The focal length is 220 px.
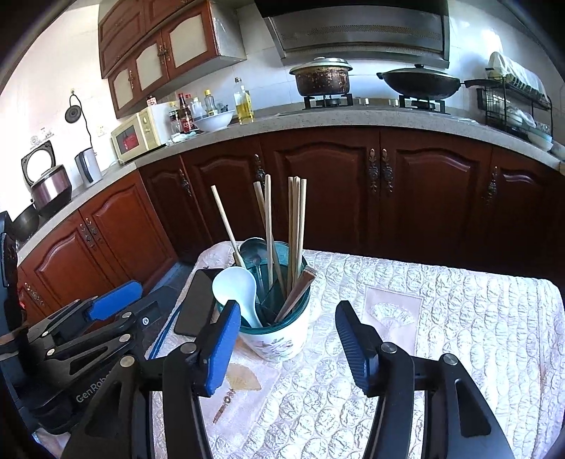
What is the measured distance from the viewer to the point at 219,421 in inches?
8.92

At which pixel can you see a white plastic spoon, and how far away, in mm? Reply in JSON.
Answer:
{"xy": [235, 286], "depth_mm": 263}

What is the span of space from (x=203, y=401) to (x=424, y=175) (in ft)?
2.600

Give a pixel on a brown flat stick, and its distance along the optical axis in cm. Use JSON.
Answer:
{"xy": [297, 295], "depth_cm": 17.3}

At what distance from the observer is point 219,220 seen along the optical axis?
3.272ft

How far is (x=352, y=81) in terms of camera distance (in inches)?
32.91

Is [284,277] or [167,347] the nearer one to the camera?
[284,277]

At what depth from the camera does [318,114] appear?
1.806 feet

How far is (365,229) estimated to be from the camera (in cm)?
76.8

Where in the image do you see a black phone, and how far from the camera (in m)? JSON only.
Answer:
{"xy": [196, 304], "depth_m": 0.402}

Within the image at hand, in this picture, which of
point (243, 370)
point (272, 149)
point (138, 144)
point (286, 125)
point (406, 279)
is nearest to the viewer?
point (243, 370)

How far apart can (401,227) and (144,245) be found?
1.303m

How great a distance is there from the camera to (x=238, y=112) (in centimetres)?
95.4

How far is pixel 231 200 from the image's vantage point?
2.943 ft

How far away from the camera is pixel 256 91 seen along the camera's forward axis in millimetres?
1034

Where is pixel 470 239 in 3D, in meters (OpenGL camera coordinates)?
(0.702, 0.043, -0.602)

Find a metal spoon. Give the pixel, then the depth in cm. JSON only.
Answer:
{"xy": [253, 249], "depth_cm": 29.0}

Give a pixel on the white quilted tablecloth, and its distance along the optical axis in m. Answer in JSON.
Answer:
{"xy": [441, 318], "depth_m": 0.277}

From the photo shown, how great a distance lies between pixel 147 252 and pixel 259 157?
901 millimetres

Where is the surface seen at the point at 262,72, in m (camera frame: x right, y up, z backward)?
(-0.131, 1.029, -0.942)

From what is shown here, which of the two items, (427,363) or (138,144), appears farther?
(138,144)

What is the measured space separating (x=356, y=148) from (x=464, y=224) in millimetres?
479
